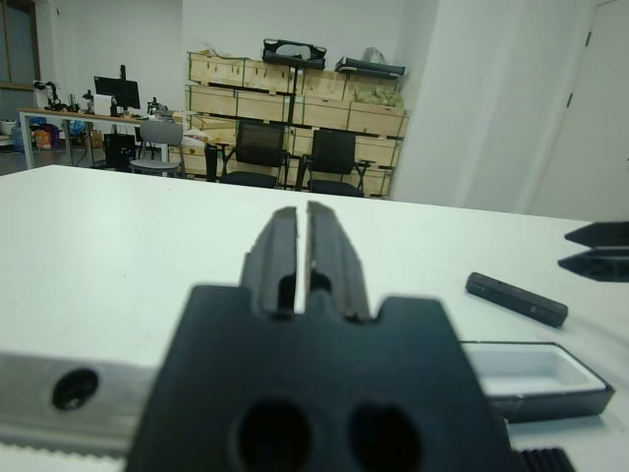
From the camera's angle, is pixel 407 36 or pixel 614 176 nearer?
pixel 614 176

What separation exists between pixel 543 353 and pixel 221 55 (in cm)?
348.8

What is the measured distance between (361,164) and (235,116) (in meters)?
1.408

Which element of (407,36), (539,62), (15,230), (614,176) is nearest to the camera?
(15,230)

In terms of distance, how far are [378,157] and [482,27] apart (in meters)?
1.291

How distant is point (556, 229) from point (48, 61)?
192.40 inches

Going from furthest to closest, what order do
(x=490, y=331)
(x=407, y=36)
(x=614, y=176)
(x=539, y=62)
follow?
(x=407, y=36), (x=539, y=62), (x=614, y=176), (x=490, y=331)

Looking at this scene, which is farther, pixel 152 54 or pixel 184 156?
pixel 152 54

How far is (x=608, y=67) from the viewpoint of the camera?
1895 millimetres

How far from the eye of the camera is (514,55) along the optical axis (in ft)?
7.522

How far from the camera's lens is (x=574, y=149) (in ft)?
7.091

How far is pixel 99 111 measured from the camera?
262.5 centimetres

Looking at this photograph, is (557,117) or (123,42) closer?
(557,117)

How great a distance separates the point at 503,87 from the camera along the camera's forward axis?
2.381 meters

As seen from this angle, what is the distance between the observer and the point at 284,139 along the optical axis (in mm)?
2577

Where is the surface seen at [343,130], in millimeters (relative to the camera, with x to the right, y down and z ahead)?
(426, -989, 2672)

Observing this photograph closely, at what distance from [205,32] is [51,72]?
2.017m

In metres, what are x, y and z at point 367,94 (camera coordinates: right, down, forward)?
(0.696, -1.422, 2.889)

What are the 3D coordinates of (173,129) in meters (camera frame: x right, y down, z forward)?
(-1.044, -0.913, 2.447)

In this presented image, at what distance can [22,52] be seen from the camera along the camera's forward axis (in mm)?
3335

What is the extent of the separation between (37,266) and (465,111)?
9.889 feet

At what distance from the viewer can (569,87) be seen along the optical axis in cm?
228.0

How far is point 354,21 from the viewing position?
9.578 feet
